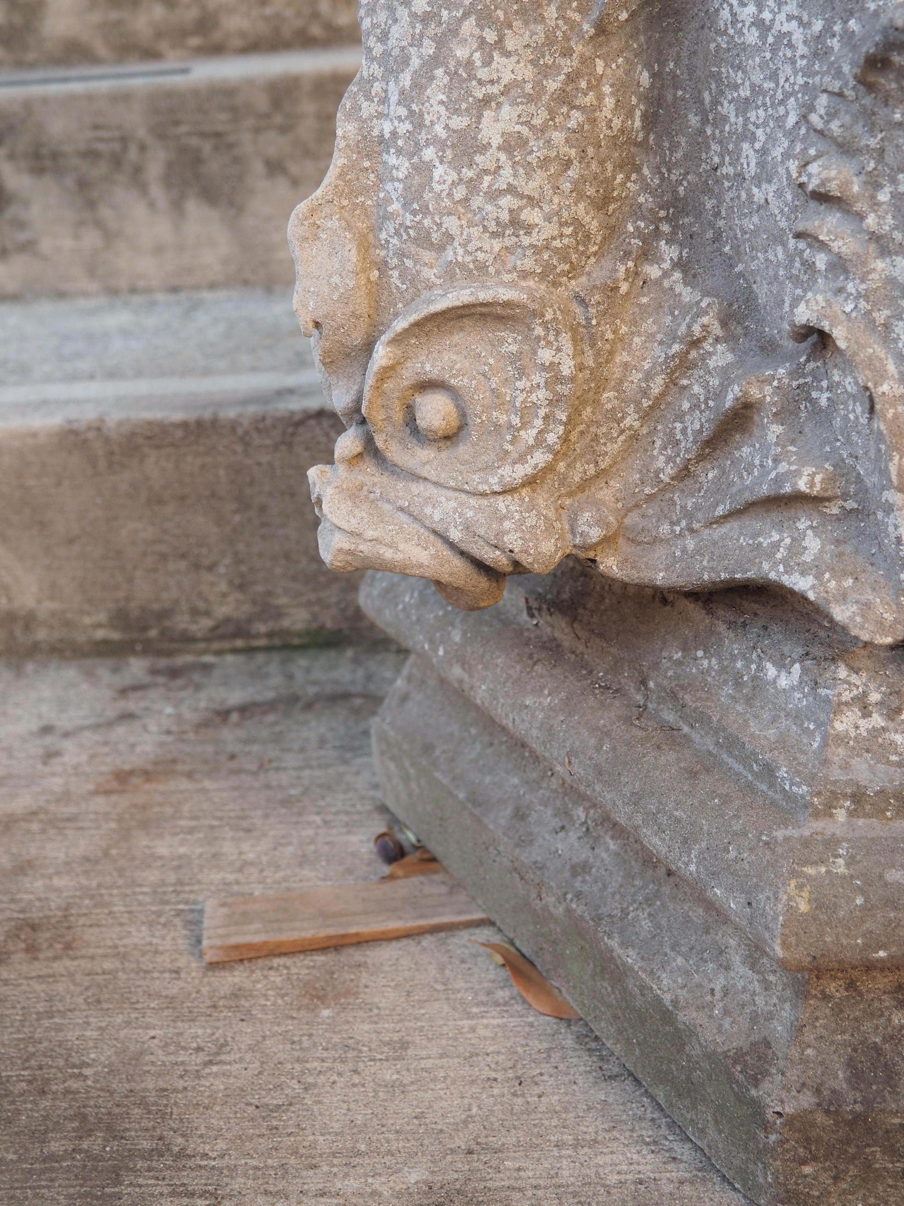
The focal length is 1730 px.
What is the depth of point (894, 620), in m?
0.88
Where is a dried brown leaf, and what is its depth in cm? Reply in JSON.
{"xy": [530, 981], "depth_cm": 111.3}
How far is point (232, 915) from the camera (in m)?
1.18
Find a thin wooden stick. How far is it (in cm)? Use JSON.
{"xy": [334, 917], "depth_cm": 117.3}
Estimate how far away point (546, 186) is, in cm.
93.7
